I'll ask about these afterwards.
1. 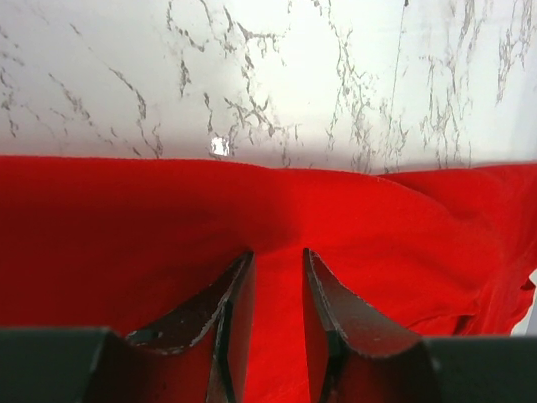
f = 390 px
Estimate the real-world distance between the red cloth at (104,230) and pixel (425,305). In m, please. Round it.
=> 0.24 m
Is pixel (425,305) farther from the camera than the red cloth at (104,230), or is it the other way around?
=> pixel (425,305)
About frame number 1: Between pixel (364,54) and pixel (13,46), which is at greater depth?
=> pixel (364,54)
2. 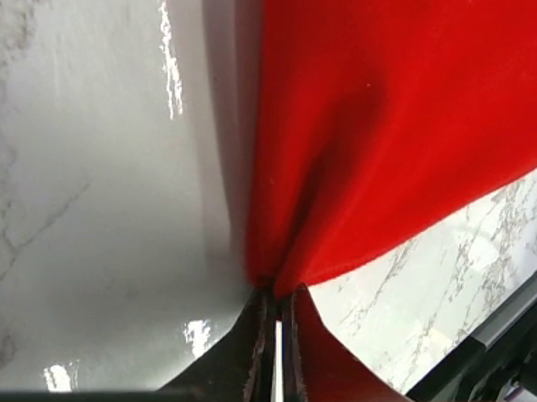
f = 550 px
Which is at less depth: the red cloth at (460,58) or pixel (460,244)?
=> the red cloth at (460,58)
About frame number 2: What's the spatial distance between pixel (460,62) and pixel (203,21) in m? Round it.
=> 0.10 m
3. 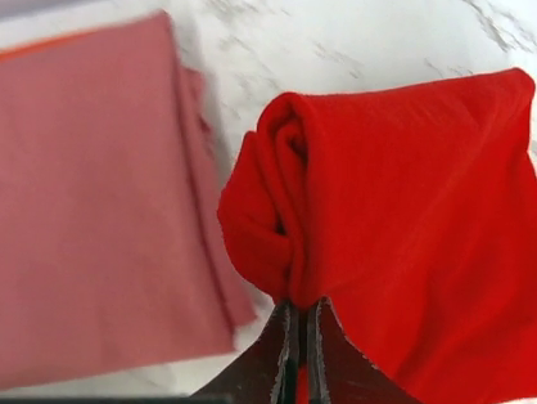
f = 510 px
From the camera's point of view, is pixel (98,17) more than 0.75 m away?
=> no
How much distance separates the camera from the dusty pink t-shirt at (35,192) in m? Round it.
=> 0.32 m
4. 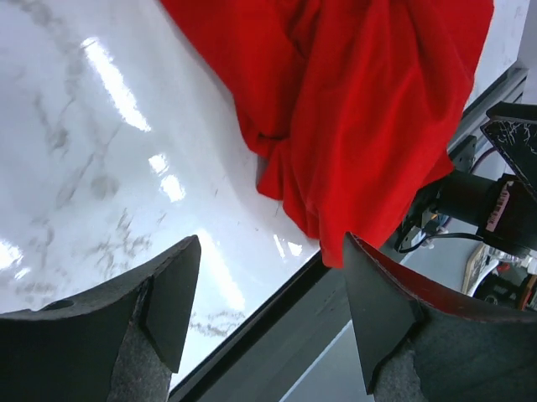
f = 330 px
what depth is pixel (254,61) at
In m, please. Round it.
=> 0.18 m
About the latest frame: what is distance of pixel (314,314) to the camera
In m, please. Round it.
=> 0.35 m
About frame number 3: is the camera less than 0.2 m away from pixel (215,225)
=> no
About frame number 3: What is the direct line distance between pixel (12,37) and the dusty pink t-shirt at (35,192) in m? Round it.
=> 0.15 m
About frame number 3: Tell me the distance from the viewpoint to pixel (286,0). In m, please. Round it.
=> 0.38 m
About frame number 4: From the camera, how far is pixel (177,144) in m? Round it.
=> 0.18 m
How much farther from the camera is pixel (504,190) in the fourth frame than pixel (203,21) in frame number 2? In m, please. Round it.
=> 0.27 m
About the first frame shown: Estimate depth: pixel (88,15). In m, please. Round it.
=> 0.10 m
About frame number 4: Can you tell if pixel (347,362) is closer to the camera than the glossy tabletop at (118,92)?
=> no
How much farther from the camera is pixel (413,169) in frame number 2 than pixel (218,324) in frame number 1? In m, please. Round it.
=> 0.10 m
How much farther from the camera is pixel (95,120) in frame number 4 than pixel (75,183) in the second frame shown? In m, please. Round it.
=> 0.05 m
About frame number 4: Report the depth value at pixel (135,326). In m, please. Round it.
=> 0.08 m
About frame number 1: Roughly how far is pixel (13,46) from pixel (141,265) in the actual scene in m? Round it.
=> 0.06 m
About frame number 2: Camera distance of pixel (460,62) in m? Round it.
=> 0.17 m
